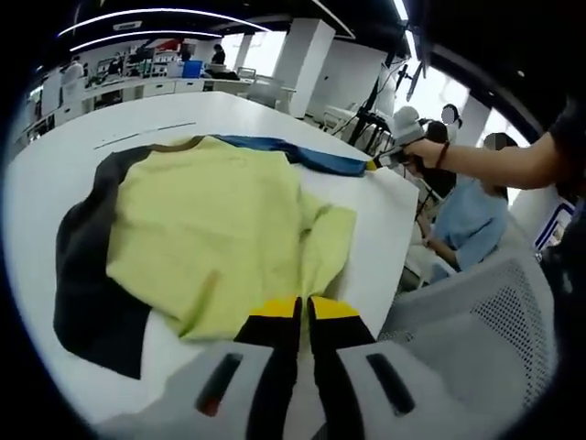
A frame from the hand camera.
How far back from the lens is the spot at (395, 190)? Use a full sentence. The spot at (395, 190) has a depth from the camera of 46.2 cm.
Camera distance of the spot at (322, 90)? Use a full sentence. From where the picture was taken, the spot at (322, 90) is about 443.8 cm away.
quick q: the spot at (352, 60) farther from cam than the spot at (185, 231)? Yes or no? Yes.
Which one is deeper in the image, the spot at (429, 108) or the spot at (168, 207)? Use a full sentence. Comparing how far the spot at (168, 207) and the spot at (429, 108) are from the camera, the farther is the spot at (429, 108).
Range to the spot at (284, 278)? Use a full sentence. Relative to the camera, the spot at (284, 278) sits at a depth of 17.1 cm.
So how far is the spot at (185, 231) from the spot at (168, 207)? Use a full sentence. The distance of the spot at (185, 231) from the spot at (168, 207) is about 4.5 cm.
